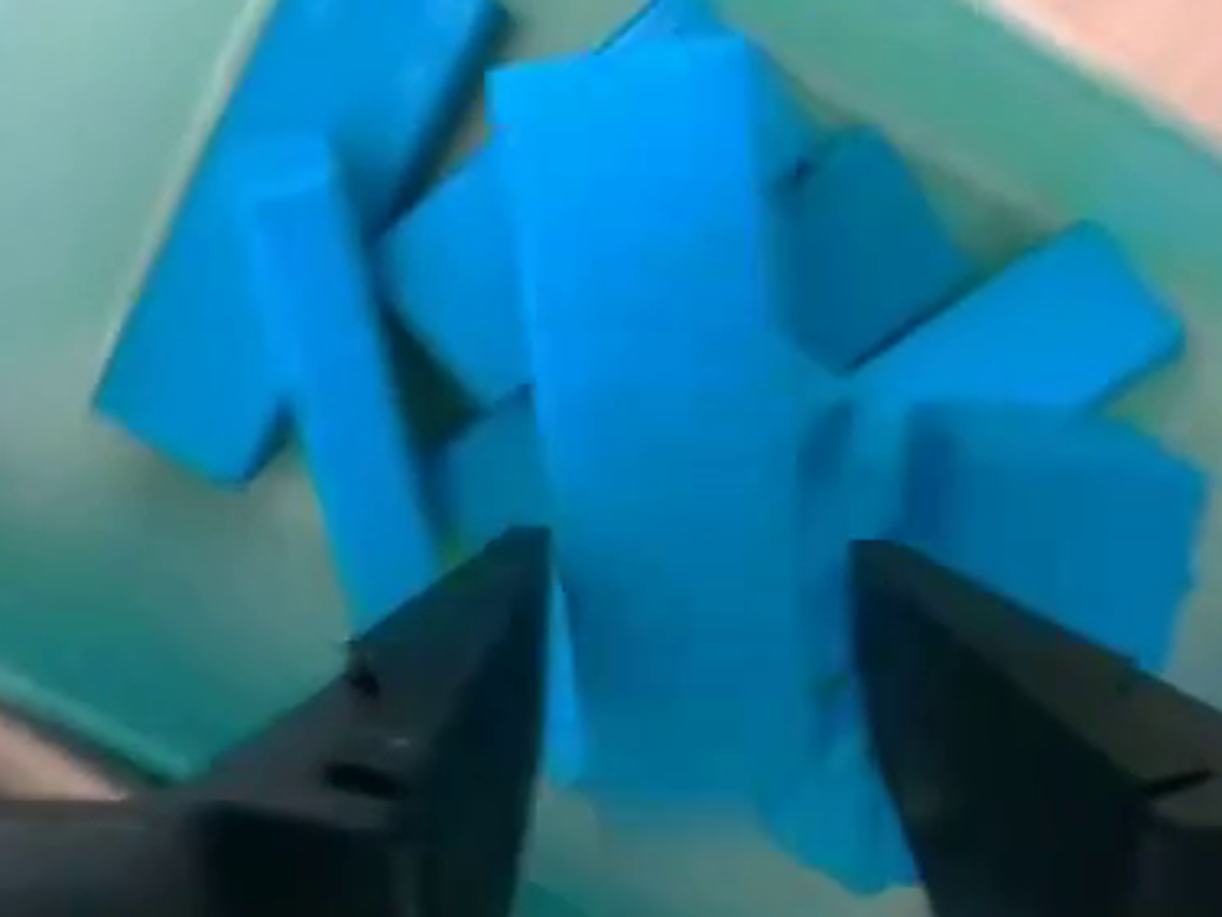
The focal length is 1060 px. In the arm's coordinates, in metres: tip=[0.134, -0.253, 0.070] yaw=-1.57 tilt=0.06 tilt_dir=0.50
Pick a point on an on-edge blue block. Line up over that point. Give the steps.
On-edge blue block: pixel (316, 310)
Going straight down, the gripper lands at: (694, 590)
Offset right in the image ≈ -0.051 m
Offset up in the image ≈ 0.020 m
Image right, in the arm's axes = (cos(yaw), sin(yaw)) = (cos(-1.57), sin(-1.57)) = (0.001, -1.000)
Image up, in the arm's axes = (-sin(yaw), cos(yaw)) = (1.000, 0.001)
Move = offset right × image right + offset up × image up = -0.051 × (0.001, -1.000) + 0.020 × (1.000, 0.001) = (0.020, 0.051) m
Goal = tip + move = (0.134, -0.253) + (0.020, 0.051) = (0.154, -0.202) m
Distance to move = √(0.020² + 0.051²) = 0.055 m
Lined up before the move (within 0.02 m)? 0.055 ≥ 0.02, so no
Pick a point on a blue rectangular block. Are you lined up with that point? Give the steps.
Blue rectangular block: pixel (381, 27)
Going straight down, the gripper lands at: (694, 590)
Offset right in the image ≈ -0.044 m
Offset up in the image ≈ 0.059 m
Image right, in the arm's axes = (cos(yaw), sin(yaw)) = (cos(-1.57), sin(-1.57)) = (0.001, -1.000)
Image up, in the arm's axes = (-sin(yaw), cos(yaw)) = (1.000, 0.001)
Move = offset right × image right + offset up × image up = -0.044 × (0.001, -1.000) + 0.059 × (1.000, 0.001) = (0.059, 0.044) m
Goal = tip + move = (0.134, -0.253) + (0.059, 0.044) = (0.193, -0.209) m
Distance to move = √(0.059² + 0.044²) = 0.074 m
Lined up (within 0.02 m)? 0.074 ≥ 0.02, so no
